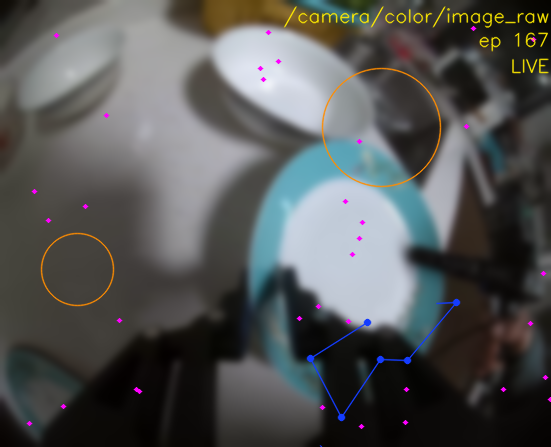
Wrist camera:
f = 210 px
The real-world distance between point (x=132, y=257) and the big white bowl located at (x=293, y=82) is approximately 29.4 centimeters.
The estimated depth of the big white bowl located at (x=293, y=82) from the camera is 24.9 centimeters.
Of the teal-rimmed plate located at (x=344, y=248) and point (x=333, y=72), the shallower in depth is the teal-rimmed plate located at (x=344, y=248).
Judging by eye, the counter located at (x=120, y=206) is 15.7 centimeters from the camera.
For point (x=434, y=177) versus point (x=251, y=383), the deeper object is point (x=434, y=177).
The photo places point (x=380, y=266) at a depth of 17.2 centimeters.
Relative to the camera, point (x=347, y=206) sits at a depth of 16.7 centimeters.
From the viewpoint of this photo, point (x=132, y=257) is 15.3 centimeters away.
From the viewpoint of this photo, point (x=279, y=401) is 15.8 centimeters away.
